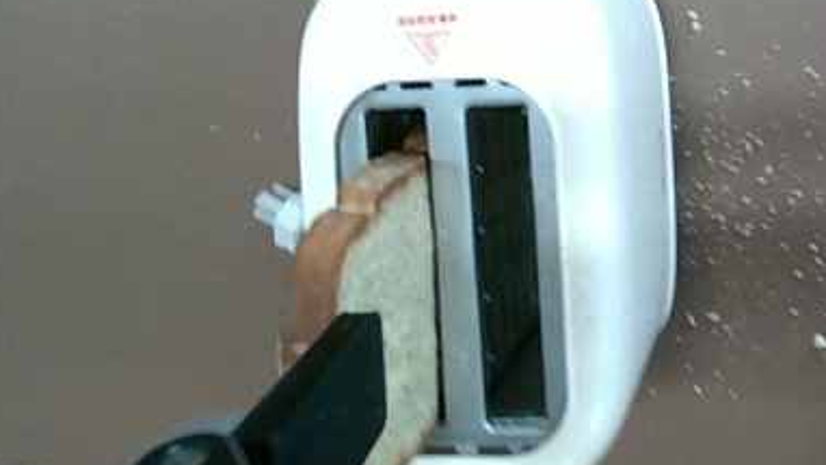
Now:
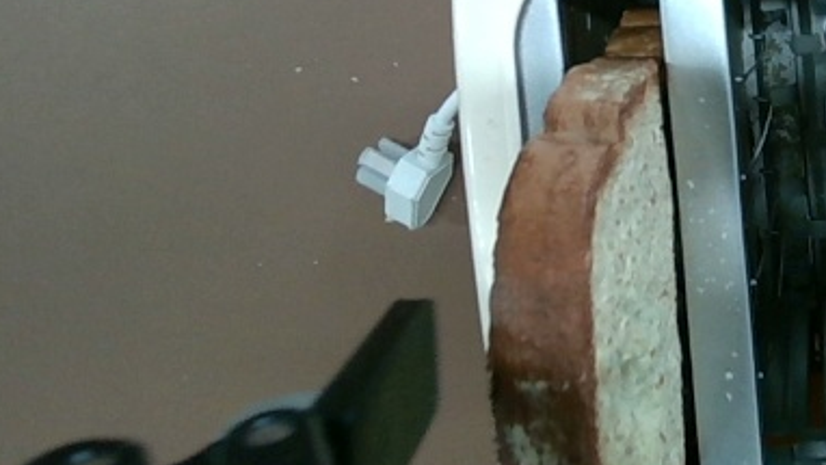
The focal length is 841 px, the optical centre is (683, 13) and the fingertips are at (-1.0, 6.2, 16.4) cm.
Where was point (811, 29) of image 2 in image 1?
[521, 140]
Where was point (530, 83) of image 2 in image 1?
[346, 168]
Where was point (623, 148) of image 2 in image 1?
[378, 216]
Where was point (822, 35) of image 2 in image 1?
[524, 145]
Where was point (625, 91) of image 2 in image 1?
[386, 182]
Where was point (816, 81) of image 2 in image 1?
[523, 173]
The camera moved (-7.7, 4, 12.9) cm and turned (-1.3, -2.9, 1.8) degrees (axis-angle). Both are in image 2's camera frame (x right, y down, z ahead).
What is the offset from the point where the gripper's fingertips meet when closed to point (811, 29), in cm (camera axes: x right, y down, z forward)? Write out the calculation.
Match in image 1: (521, 140)
Lens distortion: small
Without the rotation = (521, 140) rotated by (1.3, 2.9, -1.8) degrees = (569, 124)
Shift in x = 569 - 811 = -242 px
Pixels from centre = 569 - 683 = -114 px
Depth = (focal length · move right - pixels from centre · move ahead) / shift = (841 · (-7.7) - (-114) · 12.9) / (-242) = (-6475.7 - (-1470.6)) / (-242) = -5005.1 / (-242) = 20.7 cm
Right of the camera = (x - centre x) · depth / focal length = (811 - 683) · 20.7 / 841 = 3.2 cm
Down from the camera = (y - centre y) · depth / focal length = (29 - 13) · 20.7 / 841 = 0.4 cm
From the fingertips = (right, down, depth) - fingertips = (3.2, 0.4, 20.7) - (-1.0, 6.2, 16.4) = (4.2, -5.8, 4.3) cm
If I closed now, would that point be between the fingertips? no
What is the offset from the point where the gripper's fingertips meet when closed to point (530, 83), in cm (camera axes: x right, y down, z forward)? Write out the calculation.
Match in image 1: (346, 168)
Lens distortion: small
Without the rotation = (346, 168) rotated by (1.3, 2.9, -1.8) degrees = (400, 155)
Shift in x = 400 - 530 = -130 px
Pixels from centre = 400 - 683 = -283 px
Depth = (focal length · move right - pixels from centre · move ahead) / shift = (841 · (-7.7) - (-283) · 12.9) / (-130) = (-6475.7 - (-3650.7)) / (-130) = -2825 / (-130) = 21.7 cm
Right of the camera = (x - centre x) · depth / focal length = (530 - 683) · 21.7 / 841 = -3.9 cm
Down from the camera = (y - centre y) · depth / focal length = (83 - 13) · 21.7 / 841 = 1.8 cm
From the fingertips = (right, down, depth) - fingertips = (-3.9, 1.8, 21.7) - (-1.0, 6.2, 16.4) = (-2.9, -4.4, 5.3) cm
If I closed now, would that point be between the fingertips? no
